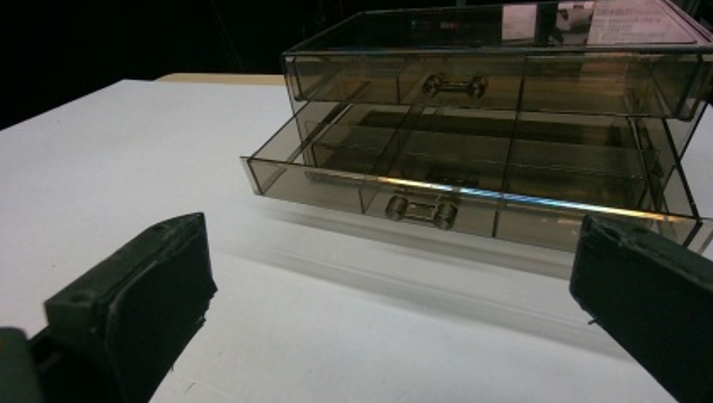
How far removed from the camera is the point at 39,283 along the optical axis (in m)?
0.248

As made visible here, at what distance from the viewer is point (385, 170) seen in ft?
0.874

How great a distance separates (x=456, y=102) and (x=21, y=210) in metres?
0.384

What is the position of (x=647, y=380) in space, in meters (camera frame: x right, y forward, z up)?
(0.124, 0.155, -0.076)

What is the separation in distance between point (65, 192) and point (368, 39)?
1.033 feet

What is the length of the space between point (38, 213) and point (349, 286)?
300 mm

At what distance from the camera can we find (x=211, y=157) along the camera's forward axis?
0.370 m

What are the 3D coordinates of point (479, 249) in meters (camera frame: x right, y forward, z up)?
(0.075, 0.227, -0.029)

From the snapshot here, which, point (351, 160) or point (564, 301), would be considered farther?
point (351, 160)

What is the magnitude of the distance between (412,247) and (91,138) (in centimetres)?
43.3

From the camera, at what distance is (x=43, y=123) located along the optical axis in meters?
0.513

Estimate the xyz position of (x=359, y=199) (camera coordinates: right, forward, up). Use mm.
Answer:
(2, 208, 1)

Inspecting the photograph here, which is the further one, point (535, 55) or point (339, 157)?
point (339, 157)

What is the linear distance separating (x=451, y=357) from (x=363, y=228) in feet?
0.350

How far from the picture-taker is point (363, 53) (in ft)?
0.743

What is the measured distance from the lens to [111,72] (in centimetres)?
99.2

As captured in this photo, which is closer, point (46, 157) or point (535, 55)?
point (535, 55)

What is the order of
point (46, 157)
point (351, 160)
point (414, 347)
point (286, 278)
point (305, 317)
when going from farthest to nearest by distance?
point (46, 157) > point (351, 160) > point (286, 278) > point (305, 317) > point (414, 347)

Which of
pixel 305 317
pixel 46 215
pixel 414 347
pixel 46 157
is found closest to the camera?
pixel 414 347

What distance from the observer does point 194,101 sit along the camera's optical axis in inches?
20.32

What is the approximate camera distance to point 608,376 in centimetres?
15.8

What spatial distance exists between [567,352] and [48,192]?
43.8 cm

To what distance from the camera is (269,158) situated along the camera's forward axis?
0.800 feet
